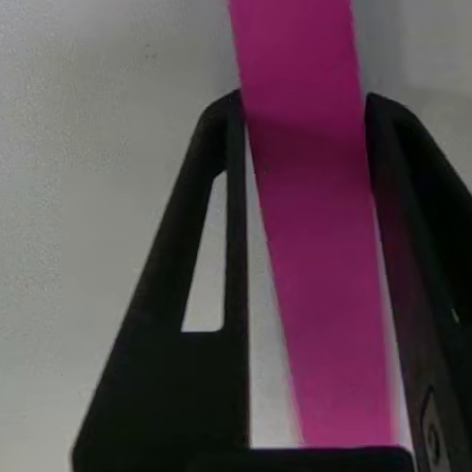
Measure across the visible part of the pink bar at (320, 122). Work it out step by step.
Actual size ≈ 1.9 cm
Edge pixels: (248, 134), (363, 116)
Apparent size = √((363 − 248)² + (134 − 116)²) = 116 px
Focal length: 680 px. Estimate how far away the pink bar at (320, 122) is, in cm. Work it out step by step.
Depth = focal length × actual size ÷ apparent size = 680 × 1.9 ÷ 116 = 11.1 cm
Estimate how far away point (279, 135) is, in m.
0.115
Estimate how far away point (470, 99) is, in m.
0.126
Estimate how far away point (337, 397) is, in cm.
12.9
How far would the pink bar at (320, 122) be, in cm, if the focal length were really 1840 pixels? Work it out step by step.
Depth = focal length × actual size ÷ apparent size = 1840 × 1.9 ÷ 116 = 30.1 cm
